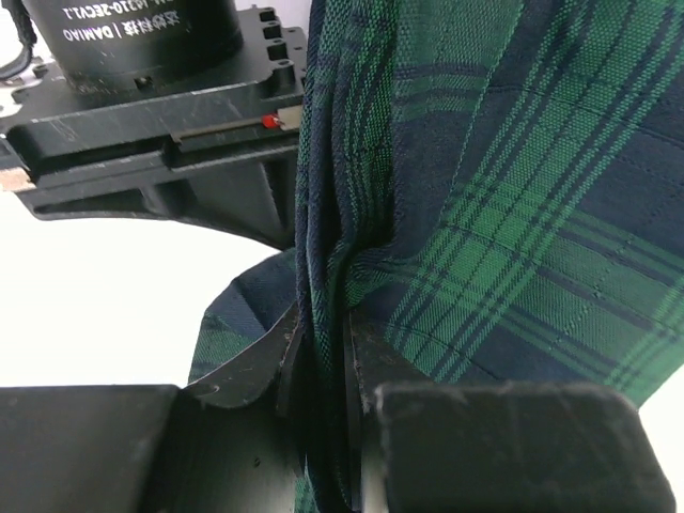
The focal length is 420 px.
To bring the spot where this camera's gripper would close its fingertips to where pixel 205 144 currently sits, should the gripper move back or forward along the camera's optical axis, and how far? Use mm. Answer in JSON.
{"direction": "back", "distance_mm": 27}

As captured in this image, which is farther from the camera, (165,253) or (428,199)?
(165,253)

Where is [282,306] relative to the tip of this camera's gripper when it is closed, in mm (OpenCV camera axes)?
(-20, 2, 26)

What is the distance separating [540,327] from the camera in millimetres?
160

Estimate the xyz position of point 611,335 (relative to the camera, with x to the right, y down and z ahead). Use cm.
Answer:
(10.0, 2.7, 15.5)

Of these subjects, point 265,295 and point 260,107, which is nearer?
point 260,107

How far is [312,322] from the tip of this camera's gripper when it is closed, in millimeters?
35

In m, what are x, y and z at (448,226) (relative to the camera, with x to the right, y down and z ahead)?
(0.037, -0.013, 0.150)

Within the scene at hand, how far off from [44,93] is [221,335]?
0.117m

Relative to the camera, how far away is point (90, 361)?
264mm

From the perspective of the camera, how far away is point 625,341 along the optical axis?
15.5cm

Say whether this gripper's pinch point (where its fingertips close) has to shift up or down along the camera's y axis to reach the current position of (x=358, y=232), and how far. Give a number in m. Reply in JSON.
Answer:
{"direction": "up", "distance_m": 0.025}

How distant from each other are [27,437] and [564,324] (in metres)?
0.166

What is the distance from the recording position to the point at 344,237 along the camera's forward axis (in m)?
0.119

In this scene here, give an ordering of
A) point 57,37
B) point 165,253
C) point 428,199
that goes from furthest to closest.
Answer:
point 165,253
point 428,199
point 57,37

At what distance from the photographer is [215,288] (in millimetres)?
231

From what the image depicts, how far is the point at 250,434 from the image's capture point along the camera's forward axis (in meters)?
0.047

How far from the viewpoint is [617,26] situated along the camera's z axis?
0.392 ft

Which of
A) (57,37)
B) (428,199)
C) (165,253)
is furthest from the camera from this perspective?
(165,253)

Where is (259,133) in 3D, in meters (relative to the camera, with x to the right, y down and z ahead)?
(-0.025, -0.038, 0.122)

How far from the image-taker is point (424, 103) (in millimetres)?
121

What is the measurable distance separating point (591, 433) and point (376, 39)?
0.320 feet

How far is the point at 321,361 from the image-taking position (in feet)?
0.364

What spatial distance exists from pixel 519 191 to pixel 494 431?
5.05 inches

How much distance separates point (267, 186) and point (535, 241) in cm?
9.8

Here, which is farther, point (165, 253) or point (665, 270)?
point (165, 253)

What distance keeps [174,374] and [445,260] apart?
0.614 ft
